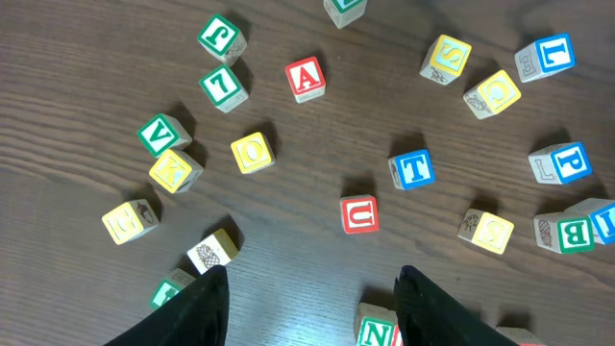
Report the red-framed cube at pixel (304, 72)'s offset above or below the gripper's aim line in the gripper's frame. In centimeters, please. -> Approximately 3.0 cm up.
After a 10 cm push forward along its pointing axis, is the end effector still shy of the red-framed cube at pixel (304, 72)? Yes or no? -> yes
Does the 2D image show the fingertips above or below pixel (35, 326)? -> The fingertips appear above pixel (35, 326) in the 2D image.
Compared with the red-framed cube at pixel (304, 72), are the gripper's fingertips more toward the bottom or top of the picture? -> The gripper's fingertips are closer to the bottom edge than the red-framed cube at pixel (304, 72).
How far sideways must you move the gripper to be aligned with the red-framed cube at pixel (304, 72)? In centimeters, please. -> Around 0.5 cm to the left.
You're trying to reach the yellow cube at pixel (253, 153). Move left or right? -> Left, as far as I can tell.
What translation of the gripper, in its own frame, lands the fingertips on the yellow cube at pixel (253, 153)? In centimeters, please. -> Shift 5.0 cm to the left, 3.5 cm down and 19.0 cm forward.
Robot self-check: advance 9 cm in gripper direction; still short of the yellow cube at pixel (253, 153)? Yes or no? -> yes
